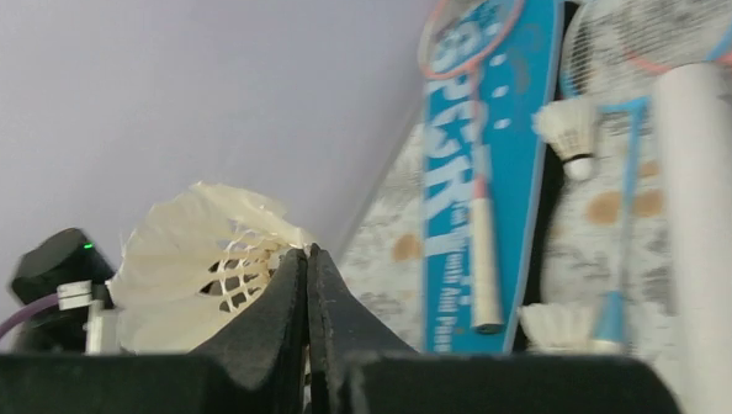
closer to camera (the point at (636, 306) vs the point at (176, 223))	point at (176, 223)
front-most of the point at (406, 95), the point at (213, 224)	point at (213, 224)
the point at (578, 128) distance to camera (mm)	590
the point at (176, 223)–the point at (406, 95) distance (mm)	875
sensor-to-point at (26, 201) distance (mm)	693
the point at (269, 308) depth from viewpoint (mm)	98
